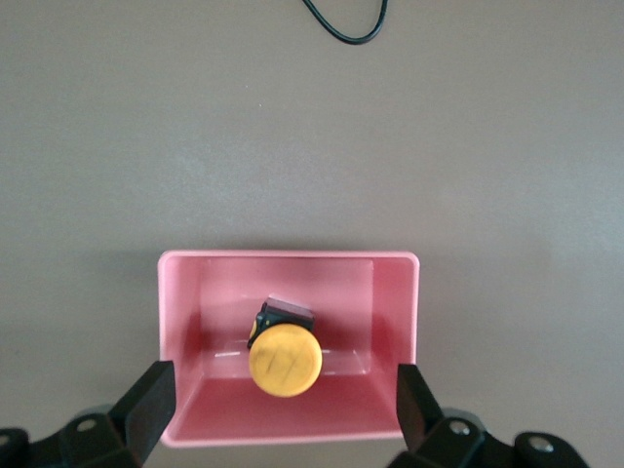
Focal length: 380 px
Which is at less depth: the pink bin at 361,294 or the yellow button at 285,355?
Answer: The yellow button.
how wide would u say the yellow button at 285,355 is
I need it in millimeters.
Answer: Approximately 37 millimeters.
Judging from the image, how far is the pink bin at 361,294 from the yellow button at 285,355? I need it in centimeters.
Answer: Approximately 10.1 centimeters.
